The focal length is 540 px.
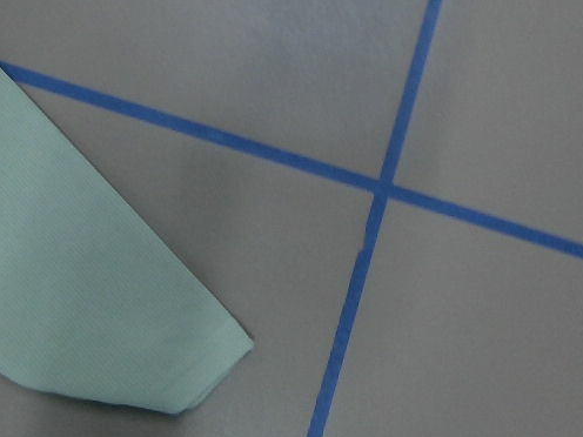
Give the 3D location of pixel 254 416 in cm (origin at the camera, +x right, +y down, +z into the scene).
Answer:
(-2.4, 12.9, 35.9)

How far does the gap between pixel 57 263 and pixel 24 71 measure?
130 mm

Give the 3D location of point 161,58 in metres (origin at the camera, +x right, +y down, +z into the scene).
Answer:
(-0.088, -0.109, 0.364)

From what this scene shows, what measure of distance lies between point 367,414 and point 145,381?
0.147 m

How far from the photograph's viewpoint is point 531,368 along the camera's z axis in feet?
1.246

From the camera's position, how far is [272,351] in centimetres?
36.2

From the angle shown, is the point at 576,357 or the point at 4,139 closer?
the point at 4,139

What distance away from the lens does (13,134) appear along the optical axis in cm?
35.1

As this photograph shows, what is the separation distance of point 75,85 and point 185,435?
9.46 inches

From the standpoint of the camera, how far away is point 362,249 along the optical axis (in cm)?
37.2

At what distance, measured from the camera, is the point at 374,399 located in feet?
1.206

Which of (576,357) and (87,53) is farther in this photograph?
(576,357)

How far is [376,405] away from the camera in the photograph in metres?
0.368

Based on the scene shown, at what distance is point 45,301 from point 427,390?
0.844ft

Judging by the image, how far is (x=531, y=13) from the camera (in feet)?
1.286

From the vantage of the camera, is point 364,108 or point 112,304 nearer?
point 112,304

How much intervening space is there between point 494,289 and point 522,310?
0.081ft

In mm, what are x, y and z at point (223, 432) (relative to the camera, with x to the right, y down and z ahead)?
(-44, 138, 356)

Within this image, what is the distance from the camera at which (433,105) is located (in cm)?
38.1

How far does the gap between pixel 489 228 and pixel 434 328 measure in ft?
0.261

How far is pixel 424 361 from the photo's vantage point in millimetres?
372
